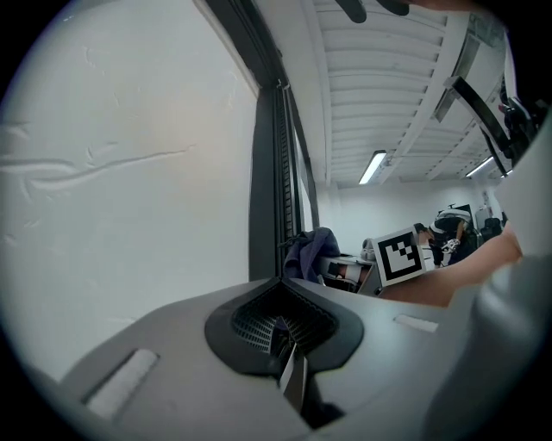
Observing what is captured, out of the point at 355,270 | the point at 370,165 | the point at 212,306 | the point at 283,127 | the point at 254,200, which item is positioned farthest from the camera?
the point at 370,165

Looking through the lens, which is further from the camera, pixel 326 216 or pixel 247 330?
pixel 326 216

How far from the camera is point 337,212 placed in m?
2.952

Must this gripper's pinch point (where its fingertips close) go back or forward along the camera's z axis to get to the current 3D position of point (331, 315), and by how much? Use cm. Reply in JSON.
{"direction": "back", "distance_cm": 5.4}

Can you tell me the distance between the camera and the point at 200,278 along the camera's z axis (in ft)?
0.440

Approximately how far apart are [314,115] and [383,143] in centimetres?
152.9

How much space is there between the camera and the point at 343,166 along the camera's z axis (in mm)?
2583

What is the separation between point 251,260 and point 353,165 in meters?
3.118

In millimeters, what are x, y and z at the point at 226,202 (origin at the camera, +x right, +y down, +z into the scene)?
(-81, -24, 198)

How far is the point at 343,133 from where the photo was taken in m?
1.723

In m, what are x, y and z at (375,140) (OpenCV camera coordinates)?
(1.716, -1.349, 1.757)

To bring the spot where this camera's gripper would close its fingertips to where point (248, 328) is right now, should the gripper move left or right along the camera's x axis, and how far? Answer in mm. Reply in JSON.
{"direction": "left", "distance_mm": 26}

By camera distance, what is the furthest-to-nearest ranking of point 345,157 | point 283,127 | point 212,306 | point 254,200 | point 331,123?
point 345,157, point 331,123, point 283,127, point 254,200, point 212,306

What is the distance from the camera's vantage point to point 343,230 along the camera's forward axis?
2961 millimetres

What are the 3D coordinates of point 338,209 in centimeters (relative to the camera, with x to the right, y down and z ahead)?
(147.6, -19.3, 297.1)

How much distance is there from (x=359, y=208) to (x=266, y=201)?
3.491 m

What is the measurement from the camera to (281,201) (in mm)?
250

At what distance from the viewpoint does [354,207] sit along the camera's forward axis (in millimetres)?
3058

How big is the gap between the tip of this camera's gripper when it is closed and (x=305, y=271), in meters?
0.076

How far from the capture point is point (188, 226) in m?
0.130

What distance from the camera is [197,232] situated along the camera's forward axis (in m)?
0.142

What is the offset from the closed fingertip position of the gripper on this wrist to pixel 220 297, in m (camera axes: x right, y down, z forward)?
(-0.044, -0.002, -0.038)

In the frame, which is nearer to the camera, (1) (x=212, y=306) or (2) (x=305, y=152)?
(1) (x=212, y=306)

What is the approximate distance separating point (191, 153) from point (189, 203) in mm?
65

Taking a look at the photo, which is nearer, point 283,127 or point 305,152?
point 283,127

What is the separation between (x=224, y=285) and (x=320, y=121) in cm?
193.2

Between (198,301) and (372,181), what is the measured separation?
148.02 inches
